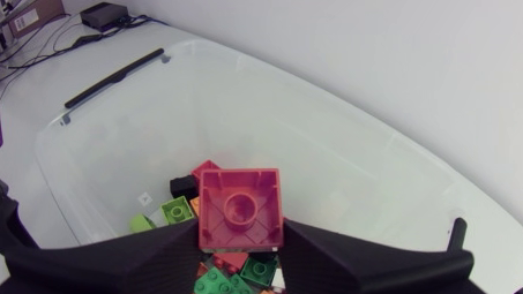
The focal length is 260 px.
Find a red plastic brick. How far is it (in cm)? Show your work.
Location: (239, 191)
Endpoints: (239, 170), (241, 251)
Size in pixels = √((241 − 239)² + (251 − 170)²) = 81 px
Real size ≈ 3.2 cm
Distance from the camera = focal length × real size ÷ size in pixels = 260 × 3.2 ÷ 81 = 10.3 cm
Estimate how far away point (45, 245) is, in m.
0.27
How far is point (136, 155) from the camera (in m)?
0.26
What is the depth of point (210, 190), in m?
0.10
